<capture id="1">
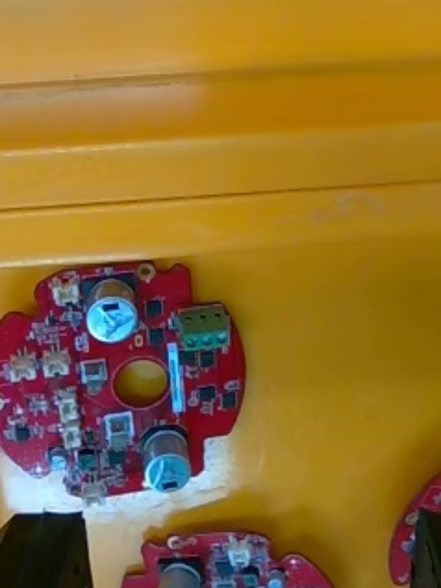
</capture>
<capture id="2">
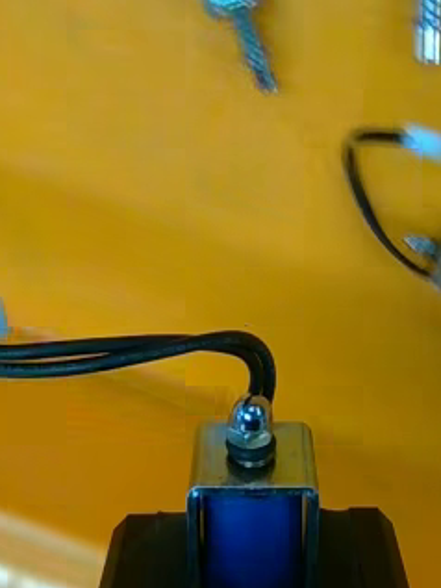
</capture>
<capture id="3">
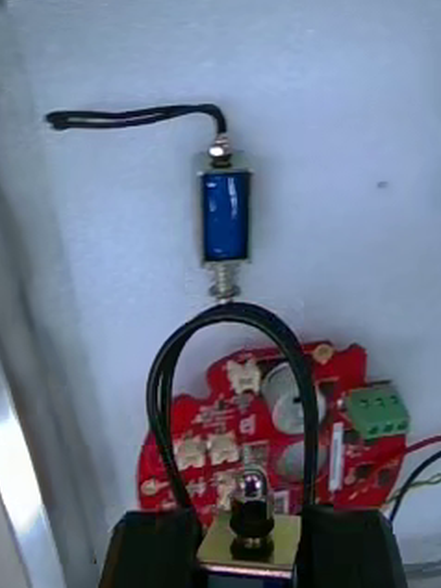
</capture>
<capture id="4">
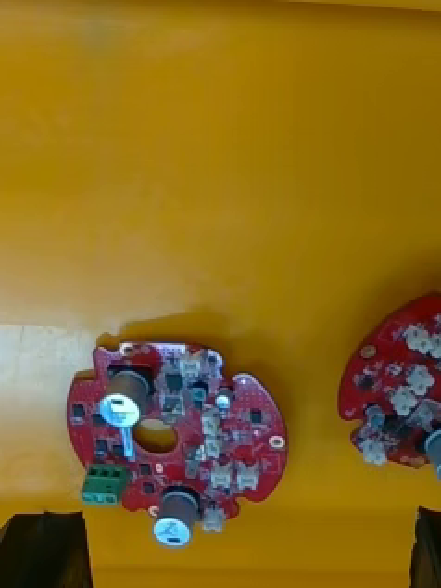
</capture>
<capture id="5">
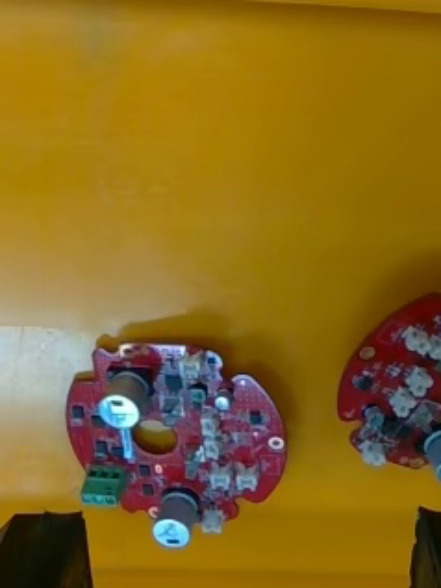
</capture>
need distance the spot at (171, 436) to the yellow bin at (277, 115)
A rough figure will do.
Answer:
14 cm.
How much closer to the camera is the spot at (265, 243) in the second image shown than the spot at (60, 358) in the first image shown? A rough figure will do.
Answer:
4 cm.
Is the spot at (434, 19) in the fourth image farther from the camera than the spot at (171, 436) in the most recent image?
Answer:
No.
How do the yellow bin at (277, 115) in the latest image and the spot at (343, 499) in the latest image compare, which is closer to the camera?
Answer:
The yellow bin at (277, 115) in the latest image.
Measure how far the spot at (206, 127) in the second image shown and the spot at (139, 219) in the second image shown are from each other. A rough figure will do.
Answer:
4 cm.
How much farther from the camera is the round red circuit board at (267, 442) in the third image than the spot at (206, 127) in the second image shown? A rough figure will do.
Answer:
4 cm.
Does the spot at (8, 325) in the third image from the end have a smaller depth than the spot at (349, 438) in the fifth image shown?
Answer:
Yes.
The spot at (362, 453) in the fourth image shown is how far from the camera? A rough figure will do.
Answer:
30 cm.
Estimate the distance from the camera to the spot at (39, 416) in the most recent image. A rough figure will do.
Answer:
32 cm.
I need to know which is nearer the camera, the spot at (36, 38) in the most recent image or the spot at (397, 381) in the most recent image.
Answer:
The spot at (36, 38) in the most recent image.
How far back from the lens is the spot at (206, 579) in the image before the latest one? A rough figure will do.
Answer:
36 cm.
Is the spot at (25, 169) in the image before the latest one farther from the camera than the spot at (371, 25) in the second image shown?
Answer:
Yes.
